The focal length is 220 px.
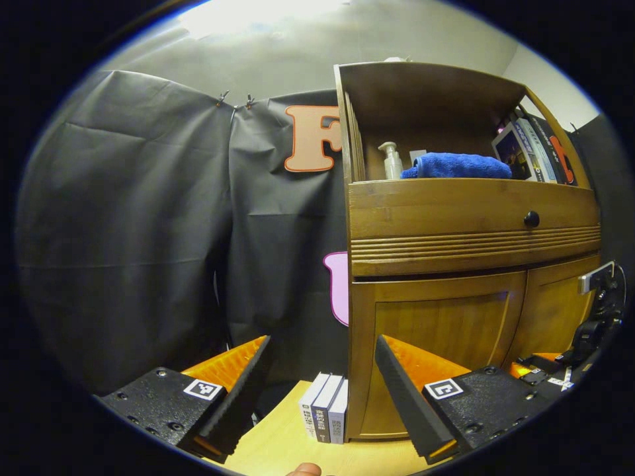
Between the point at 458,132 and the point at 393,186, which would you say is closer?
the point at 393,186

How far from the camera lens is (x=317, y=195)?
2.066 ft

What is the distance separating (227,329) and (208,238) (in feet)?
1.013

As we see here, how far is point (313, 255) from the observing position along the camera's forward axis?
24.37 inches

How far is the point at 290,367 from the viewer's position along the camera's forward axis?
587 mm

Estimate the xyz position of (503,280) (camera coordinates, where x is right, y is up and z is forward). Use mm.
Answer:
(253, -65, 200)

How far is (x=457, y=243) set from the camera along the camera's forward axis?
22.7 cm

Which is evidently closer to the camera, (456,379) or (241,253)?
(456,379)

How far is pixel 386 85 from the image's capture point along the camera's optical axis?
0.416 m

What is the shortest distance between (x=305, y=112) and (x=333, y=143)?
0.213m

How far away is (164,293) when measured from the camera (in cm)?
36.6

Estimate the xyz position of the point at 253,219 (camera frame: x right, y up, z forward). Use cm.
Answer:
(-19.2, 6.4, 60.7)

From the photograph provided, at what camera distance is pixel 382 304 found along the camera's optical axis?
0.257m

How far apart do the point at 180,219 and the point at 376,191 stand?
451 mm

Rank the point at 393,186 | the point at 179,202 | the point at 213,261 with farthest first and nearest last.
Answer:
1. the point at 213,261
2. the point at 179,202
3. the point at 393,186

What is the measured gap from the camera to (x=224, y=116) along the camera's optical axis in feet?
2.052

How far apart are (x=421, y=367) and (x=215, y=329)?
588 mm
